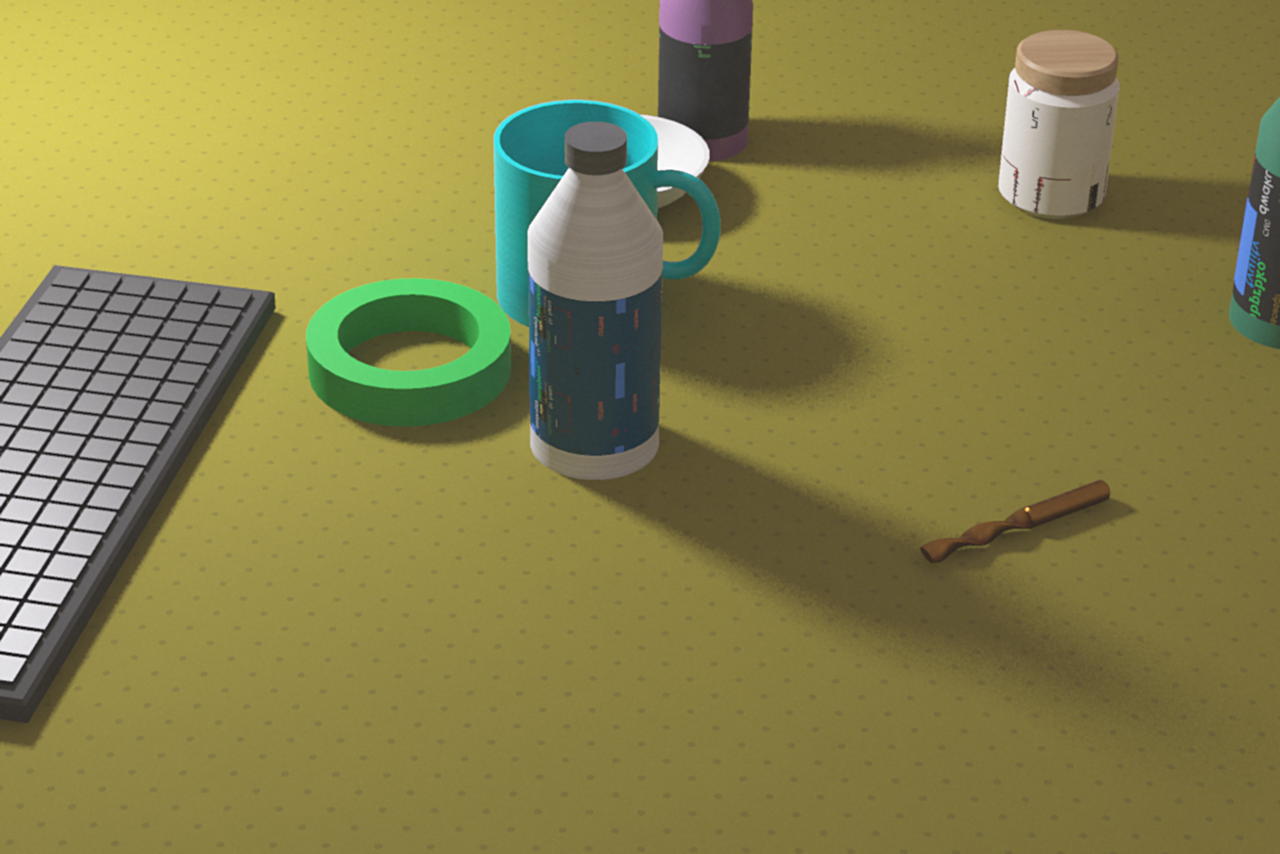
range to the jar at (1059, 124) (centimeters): 154
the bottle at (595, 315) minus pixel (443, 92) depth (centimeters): -40
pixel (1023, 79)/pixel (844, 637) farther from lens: pixel (1023, 79)
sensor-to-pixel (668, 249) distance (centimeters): 155
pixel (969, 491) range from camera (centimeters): 135
